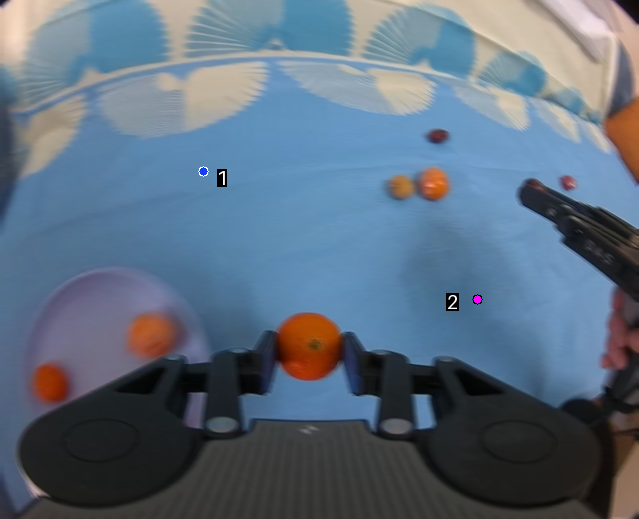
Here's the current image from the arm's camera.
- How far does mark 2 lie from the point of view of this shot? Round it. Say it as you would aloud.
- Twenty-eight centimetres.
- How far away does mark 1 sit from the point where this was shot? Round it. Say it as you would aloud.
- Thirty-one centimetres.
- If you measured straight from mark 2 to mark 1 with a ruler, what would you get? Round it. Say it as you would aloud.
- Thirty-three centimetres.
